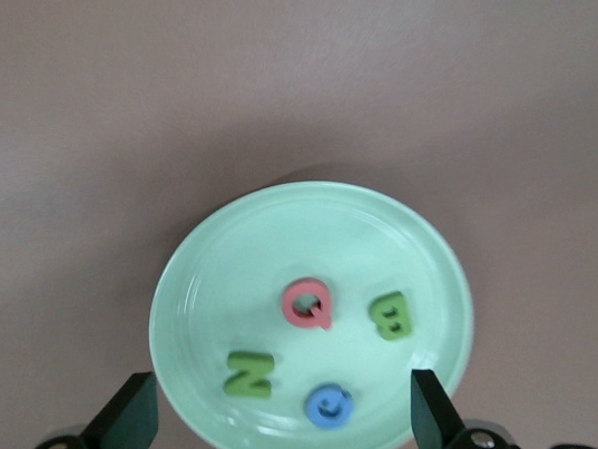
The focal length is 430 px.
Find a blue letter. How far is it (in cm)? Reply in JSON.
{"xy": [327, 404], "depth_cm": 29.6}
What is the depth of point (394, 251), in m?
0.273
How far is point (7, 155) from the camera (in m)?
0.250
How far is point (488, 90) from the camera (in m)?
0.257
